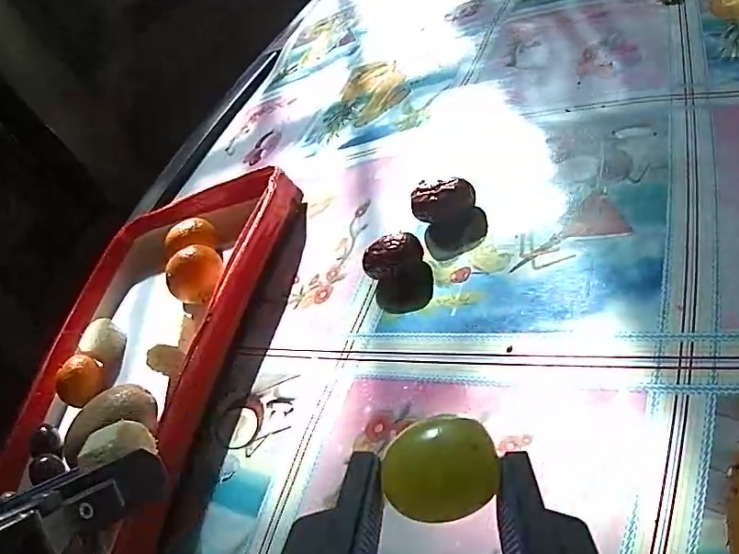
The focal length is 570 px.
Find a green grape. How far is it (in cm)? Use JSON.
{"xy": [439, 470], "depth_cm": 11.0}
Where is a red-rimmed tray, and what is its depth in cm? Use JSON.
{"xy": [128, 267], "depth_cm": 41.8}
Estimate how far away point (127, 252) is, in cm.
42.1
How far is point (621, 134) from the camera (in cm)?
24.7
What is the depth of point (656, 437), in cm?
16.2
